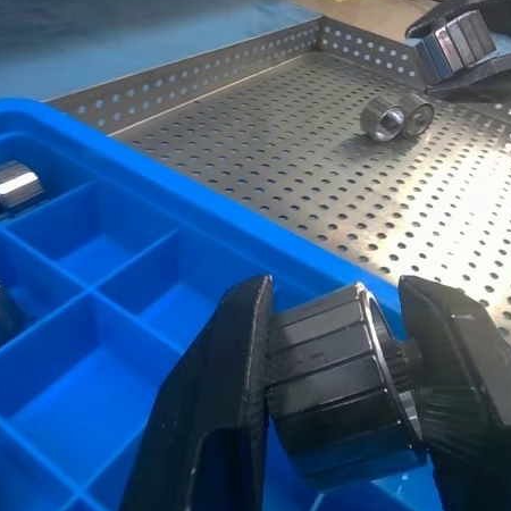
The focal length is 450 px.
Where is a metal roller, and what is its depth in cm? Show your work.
Pixel: (338, 370)
Endpoints: (318, 300), (364, 479)
Apparent size = √((364 - 318)² + (479 - 300)²) = 185 px
True size ≈ 3.3 cm
Depth = focal length × true size / apparent size = 450 × 3.3 / 185 = 8.0 cm
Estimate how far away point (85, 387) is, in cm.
17.5
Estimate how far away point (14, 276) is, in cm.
19.5
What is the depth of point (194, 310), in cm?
21.4
